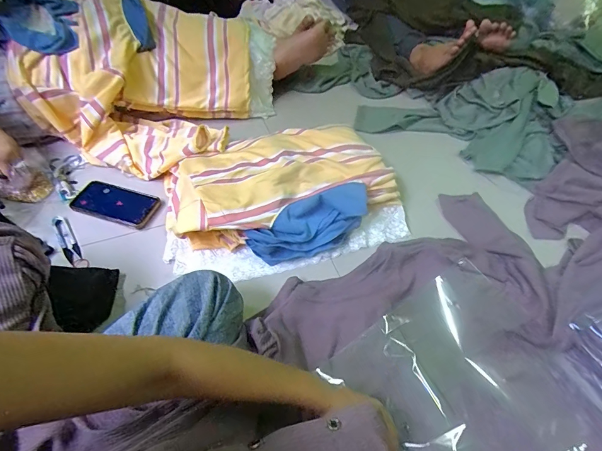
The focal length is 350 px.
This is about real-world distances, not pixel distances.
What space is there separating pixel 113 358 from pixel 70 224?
51.2 centimetres

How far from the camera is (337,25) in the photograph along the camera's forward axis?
115.1 centimetres

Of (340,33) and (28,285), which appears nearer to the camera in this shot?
(28,285)

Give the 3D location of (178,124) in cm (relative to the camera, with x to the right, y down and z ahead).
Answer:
(-29.4, -24.3, 84.2)

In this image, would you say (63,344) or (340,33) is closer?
(63,344)

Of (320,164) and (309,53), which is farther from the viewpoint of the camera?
(309,53)

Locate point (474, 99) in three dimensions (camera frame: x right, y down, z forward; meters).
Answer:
(0.438, -0.319, 0.883)

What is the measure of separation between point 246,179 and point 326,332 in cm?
30.3

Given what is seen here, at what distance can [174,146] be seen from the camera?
0.742 m

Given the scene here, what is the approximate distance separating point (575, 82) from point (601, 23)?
0.329 m

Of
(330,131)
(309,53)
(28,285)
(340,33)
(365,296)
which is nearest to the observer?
(28,285)

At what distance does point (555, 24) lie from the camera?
1.080 m

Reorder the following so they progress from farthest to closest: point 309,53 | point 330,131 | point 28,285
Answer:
point 309,53 → point 330,131 → point 28,285

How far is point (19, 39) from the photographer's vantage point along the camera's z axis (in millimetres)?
689

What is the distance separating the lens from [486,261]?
616mm

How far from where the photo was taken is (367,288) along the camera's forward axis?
58.2 cm

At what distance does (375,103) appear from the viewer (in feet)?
3.160

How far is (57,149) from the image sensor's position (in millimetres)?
750

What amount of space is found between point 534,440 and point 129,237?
2.357ft

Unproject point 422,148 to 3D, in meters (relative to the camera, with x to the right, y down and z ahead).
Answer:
(0.288, -0.183, 0.827)

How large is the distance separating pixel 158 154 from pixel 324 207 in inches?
15.23

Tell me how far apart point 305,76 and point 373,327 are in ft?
2.364

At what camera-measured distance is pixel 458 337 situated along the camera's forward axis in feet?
1.770
